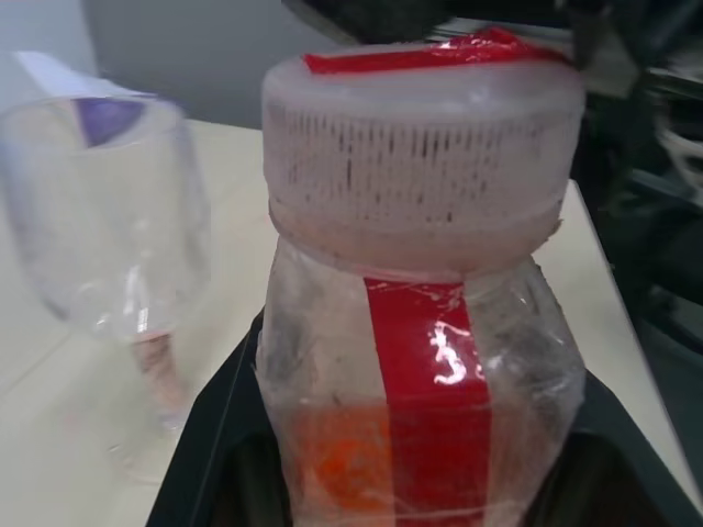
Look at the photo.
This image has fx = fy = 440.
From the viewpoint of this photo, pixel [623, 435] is 60 millimetres away.
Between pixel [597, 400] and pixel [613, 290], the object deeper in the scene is pixel [613, 290].
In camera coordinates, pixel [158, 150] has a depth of 156 millimetres.
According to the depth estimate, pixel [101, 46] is 796 millimetres from the camera.
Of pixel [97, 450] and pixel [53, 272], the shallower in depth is pixel [53, 272].
